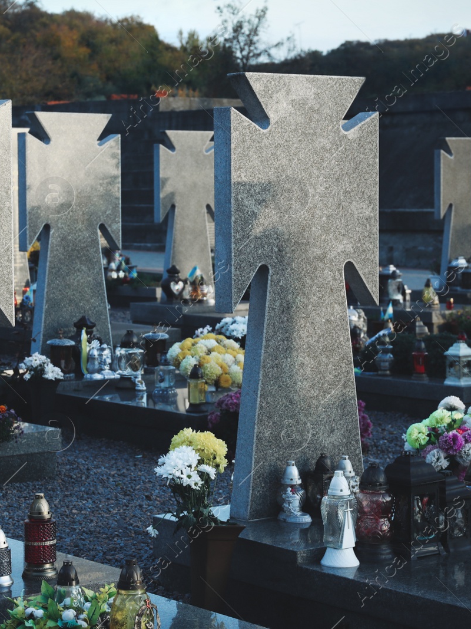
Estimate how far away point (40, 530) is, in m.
4.750
